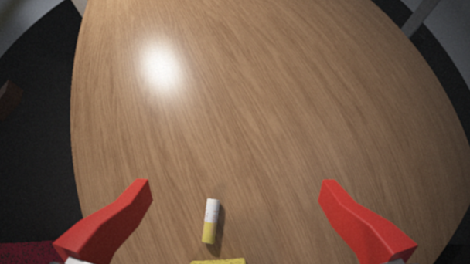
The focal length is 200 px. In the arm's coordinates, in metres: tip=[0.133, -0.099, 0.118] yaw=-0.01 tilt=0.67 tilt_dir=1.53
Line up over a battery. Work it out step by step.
Battery: pixel (210, 221)
Going straight down, the gripper lands at: (233, 201)
Error right in the image: about -0.026 m
Error up in the image: about -0.022 m
Image right, in the arm's axes = (cos(yaw), sin(yaw)) = (cos(-0.01), sin(-0.01)) = (1.000, -0.010)
Image up, in the arm's axes = (-sin(yaw), cos(yaw)) = (0.010, 1.000)
Move = error right * image right + error up * image up = -0.026 * (1.000, -0.010) + (-0.022) * (0.010, 1.000) = (-0.026, -0.022) m
New position = tip + move = (0.133, -0.099) + (-0.026, -0.022) = (0.107, -0.121) m
Length of the move = sqrt((-0.026)^2 + (-0.022)^2) = 0.034 m
Lined up to begin with (within 0.02 m)? 0.034 >= 0.02, so no
